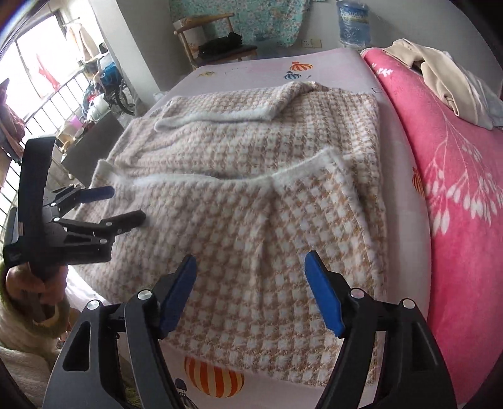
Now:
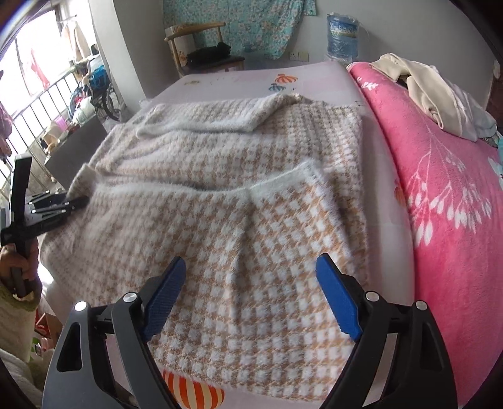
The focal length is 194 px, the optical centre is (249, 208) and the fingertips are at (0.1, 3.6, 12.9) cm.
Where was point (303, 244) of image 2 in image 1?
[325, 229]
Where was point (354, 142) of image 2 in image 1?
[371, 129]
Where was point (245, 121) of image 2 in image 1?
[264, 110]
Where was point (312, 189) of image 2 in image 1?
[332, 176]
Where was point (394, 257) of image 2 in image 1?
[412, 245]
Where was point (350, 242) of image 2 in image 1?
[370, 229]
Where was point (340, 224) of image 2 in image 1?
[360, 210]
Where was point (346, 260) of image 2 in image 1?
[366, 246]
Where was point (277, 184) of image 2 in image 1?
[298, 172]
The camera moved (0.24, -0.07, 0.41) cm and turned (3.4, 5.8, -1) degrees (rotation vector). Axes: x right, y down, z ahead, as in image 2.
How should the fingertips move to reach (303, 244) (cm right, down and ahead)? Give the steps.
Same point in image 1: (325, 229)
Lens distortion: small
Corrected for the turn = (325, 229) rotated by (-3.4, -5.8, 1) degrees = (303, 241)
Parallax in y = 241 − 244 = -3 px, too small to triangulate
Depth by eye ≈ 15.0 cm
Right of the camera ≈ 4.4 cm
Down from the camera ≈ 2.9 cm
From the fingertips = (right, down, depth) − fingertips = (4.4, 2.9, 15.0) − (0.1, 3.6, 12.9) = (4.3, -0.7, 2.1) cm
Between the fingers? no
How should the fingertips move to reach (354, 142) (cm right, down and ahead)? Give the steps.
Same point in image 1: (371, 129)
Lens distortion: too large to triangulate
Depth by eye ≈ 19.2 cm
Right of the camera ≈ 12.2 cm
Down from the camera ≈ -7.7 cm
From the fingertips = (right, down, depth) − fingertips = (12.2, -7.7, 19.2) − (0.1, 3.6, 12.9) = (12.1, -11.3, 6.3) cm
Between the fingers? no
